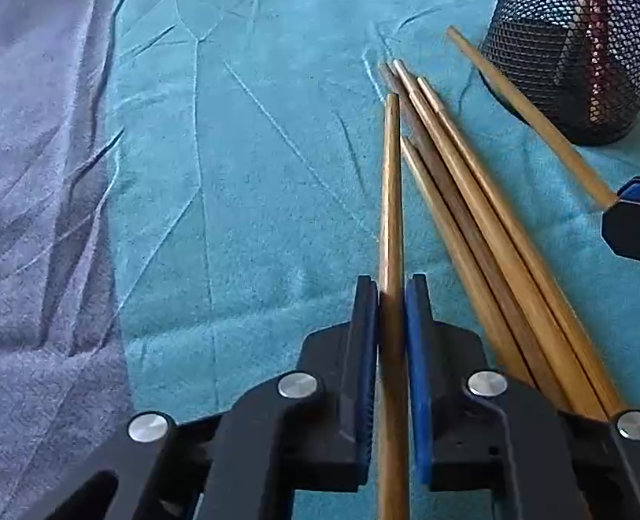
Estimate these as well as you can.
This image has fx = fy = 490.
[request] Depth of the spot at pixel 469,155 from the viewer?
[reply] 14 centimetres or so.
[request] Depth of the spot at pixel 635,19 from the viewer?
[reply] 11 centimetres or so.
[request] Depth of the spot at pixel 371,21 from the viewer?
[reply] 18 centimetres or so.
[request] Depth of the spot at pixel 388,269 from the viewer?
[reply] 12 centimetres or so.
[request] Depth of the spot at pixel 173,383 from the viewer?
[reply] 11 centimetres or so.
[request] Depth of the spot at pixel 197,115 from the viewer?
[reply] 15 centimetres or so.
